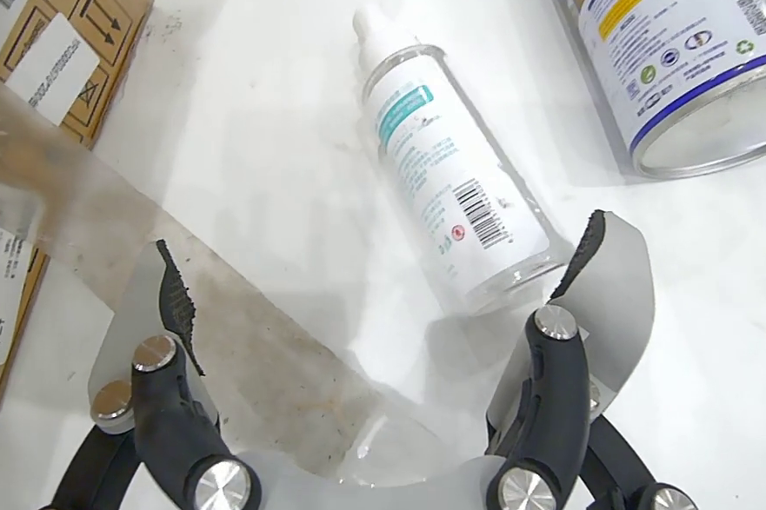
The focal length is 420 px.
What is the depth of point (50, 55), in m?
0.20
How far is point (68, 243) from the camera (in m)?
0.19
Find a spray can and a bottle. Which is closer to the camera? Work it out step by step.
Spray can: at (720, 56), depth ≈ 11.0 cm
Bottle: at (488, 232), depth ≈ 13.2 cm
Compare the depths: 11.0 < 13.2
Answer: spray can
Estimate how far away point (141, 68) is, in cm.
23.1
